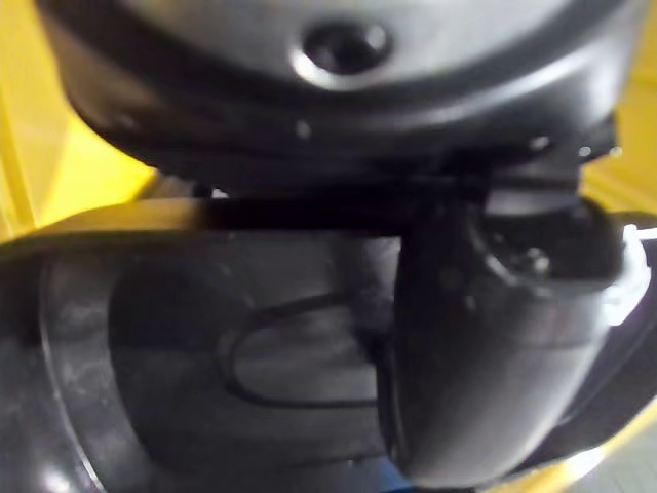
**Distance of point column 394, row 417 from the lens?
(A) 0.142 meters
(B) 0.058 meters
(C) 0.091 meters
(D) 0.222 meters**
(C)

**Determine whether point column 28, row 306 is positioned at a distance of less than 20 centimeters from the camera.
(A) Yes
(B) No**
(A)

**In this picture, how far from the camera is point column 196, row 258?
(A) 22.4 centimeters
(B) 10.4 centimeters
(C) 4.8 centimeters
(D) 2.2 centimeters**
(B)

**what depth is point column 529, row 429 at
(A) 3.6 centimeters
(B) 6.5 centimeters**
(B)

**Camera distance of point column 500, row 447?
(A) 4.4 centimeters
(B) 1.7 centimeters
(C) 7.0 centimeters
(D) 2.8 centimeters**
(C)

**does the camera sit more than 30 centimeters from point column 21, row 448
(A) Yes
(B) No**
(B)

